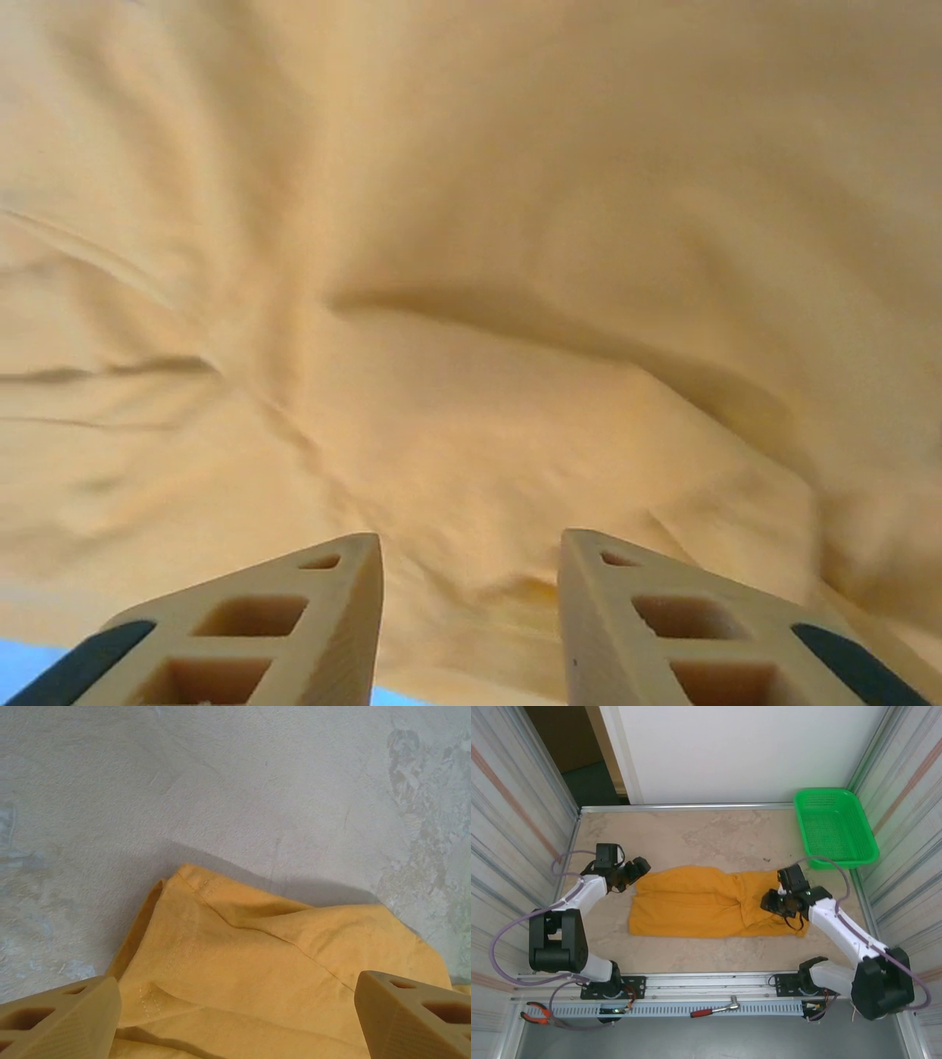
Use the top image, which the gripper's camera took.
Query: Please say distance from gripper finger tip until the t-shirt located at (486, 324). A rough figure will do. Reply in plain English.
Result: From the end effector fingertips to the t-shirt located at (486, 324) it is 8cm.
